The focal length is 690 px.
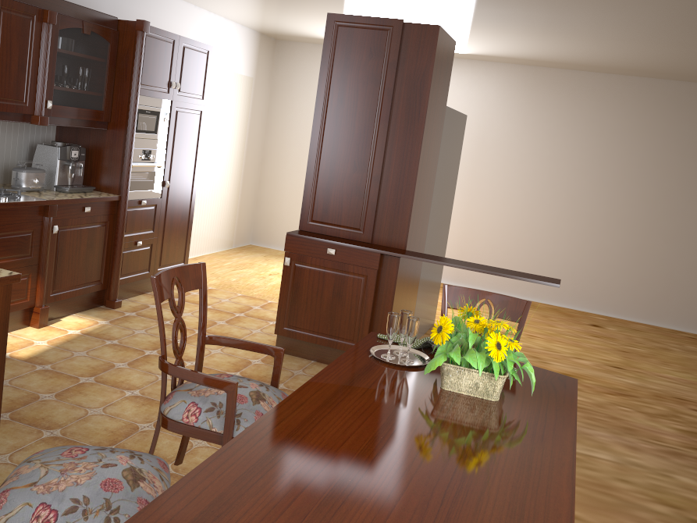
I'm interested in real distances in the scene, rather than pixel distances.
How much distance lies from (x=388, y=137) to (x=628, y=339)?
3.37 meters

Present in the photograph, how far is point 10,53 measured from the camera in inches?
153

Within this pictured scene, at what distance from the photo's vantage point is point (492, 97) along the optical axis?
726 centimetres

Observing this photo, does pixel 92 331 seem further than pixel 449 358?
Yes

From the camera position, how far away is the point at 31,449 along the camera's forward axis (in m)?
2.92

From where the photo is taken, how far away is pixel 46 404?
11.0ft

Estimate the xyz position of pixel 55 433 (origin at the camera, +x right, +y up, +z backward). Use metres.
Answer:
(-1.27, -0.74, -3.08)

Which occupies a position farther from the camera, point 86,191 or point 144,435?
point 86,191

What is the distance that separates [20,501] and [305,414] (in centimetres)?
66

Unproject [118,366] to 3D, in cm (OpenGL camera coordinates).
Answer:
(-129, -58, -393)

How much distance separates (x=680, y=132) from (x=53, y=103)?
18.7 feet

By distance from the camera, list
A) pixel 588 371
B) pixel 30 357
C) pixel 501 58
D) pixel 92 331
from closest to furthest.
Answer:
pixel 30 357 → pixel 92 331 → pixel 588 371 → pixel 501 58

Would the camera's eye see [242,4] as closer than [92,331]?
No

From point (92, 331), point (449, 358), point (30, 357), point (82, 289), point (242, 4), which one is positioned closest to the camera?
point (449, 358)

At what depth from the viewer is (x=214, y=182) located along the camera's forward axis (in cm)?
727

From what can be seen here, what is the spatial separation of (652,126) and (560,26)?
2474 millimetres

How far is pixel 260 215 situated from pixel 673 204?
457 cm

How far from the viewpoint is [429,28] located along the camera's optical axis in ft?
13.4

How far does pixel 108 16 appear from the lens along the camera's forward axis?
4.59 metres

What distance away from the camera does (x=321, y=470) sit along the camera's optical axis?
4.86ft

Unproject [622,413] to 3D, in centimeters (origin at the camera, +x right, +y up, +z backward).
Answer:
(171, -94, -435)

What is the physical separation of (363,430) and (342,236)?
2782 millimetres

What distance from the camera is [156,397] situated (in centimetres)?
359
